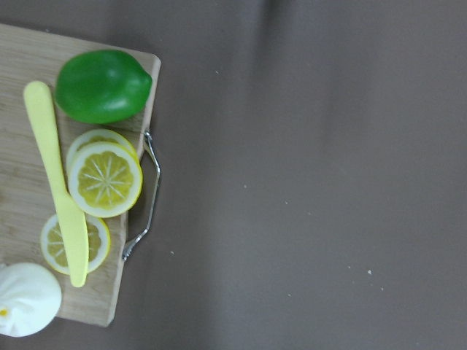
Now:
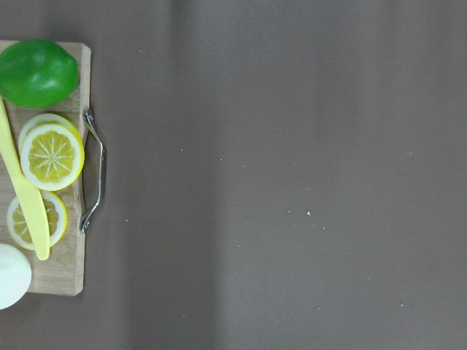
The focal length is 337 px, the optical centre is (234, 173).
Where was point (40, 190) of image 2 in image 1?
[85, 214]
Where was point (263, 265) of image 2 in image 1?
[311, 320]
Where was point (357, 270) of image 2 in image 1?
[408, 338]
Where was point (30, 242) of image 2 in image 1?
[64, 265]
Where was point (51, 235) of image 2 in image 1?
[90, 261]
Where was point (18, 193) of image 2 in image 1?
[59, 212]
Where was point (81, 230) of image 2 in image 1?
[123, 258]
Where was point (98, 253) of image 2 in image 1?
[136, 283]
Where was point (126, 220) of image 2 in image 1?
[172, 253]
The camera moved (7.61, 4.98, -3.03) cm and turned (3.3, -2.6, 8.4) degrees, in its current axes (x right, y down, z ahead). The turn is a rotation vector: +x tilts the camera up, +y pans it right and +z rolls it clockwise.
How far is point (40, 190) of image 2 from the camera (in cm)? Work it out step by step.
Same point in image 1: (85, 214)
Lens distortion: small
With the camera's turn undone = (85, 214) rotated by (-3.3, 2.6, -8.4) degrees = (110, 253)
Disparity in x = 110 - 40 = 70 px
Pixels from centre = 110 - 234 = -124 px
Depth = (focal length * move right - pixels from centre * move ahead) / disparity = (337 * 7.61 - (-124) * (-3.03)) / 70 = (2564.57 - 375.72) / 70 = 2188.85 / 70 = 31.3 cm
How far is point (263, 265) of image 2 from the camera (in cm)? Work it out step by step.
Same point in image 1: (311, 320)
Lens distortion: small
With the camera's turn undone = (311, 320) rotated by (-3.3, 2.6, -8.4) degrees = (353, 331)
Disparity in x = 353 - 263 = 90 px
Pixels from centre = 353 - 234 = 119 px
Depth = (focal length * move right - pixels from centre * move ahead) / disparity = (337 * 7.61 - 119 * (-3.03)) / 90 = (2564.57 - (-360.57)) / 90 = 2925.14 / 90 = 32.5 cm
